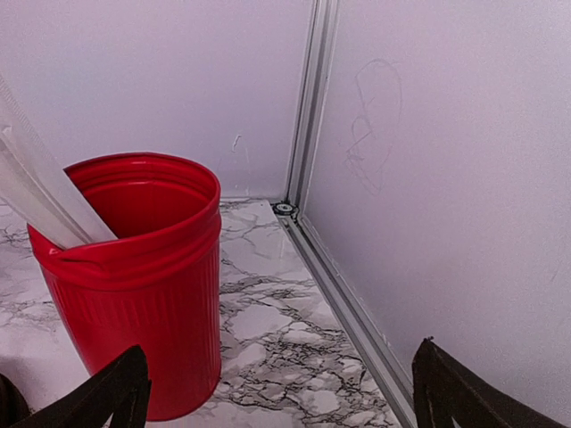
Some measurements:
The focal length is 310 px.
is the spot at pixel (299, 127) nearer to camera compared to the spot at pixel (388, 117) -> no
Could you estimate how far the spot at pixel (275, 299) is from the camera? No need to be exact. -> approx. 303 mm
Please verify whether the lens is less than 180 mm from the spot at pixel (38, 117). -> no
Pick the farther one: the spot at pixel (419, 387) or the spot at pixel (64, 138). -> the spot at pixel (64, 138)
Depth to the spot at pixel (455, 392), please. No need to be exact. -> approx. 65 mm
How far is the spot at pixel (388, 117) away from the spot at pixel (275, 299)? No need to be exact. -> approx. 230 mm
